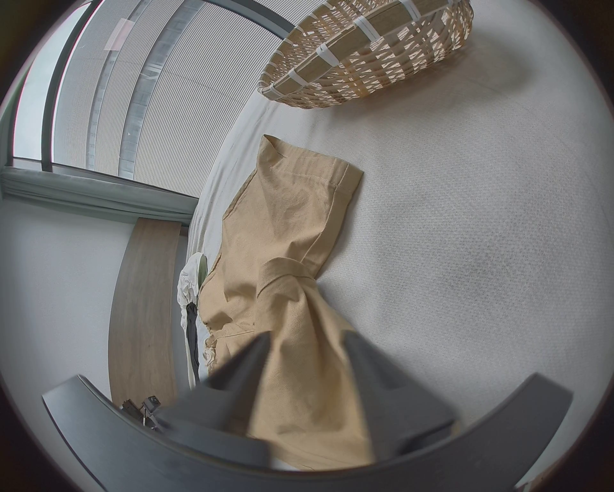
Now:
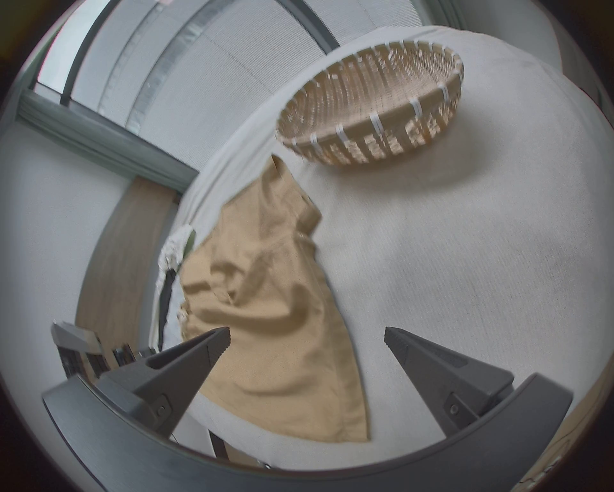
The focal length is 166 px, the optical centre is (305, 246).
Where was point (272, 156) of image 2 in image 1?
[265, 136]
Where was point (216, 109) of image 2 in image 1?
[197, 131]
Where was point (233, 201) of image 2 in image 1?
[235, 207]
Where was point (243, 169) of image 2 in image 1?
[238, 171]
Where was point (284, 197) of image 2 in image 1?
[294, 172]
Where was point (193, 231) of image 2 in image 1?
[203, 256]
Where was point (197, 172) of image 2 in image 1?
[197, 199]
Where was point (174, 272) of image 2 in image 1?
[194, 306]
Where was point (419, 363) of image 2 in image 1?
on the gripper
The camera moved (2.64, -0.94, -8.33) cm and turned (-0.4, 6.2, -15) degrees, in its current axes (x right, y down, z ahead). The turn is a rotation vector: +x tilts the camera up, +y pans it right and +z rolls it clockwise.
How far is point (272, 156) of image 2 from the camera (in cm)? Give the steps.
Match in image 1: (265, 136)
Lens distortion: too large to triangulate
Estimated depth ≈ 31.4 cm
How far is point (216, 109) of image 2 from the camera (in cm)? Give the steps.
Match in image 1: (197, 131)
Lens distortion: too large to triangulate
Estimated depth ≈ 85.4 cm
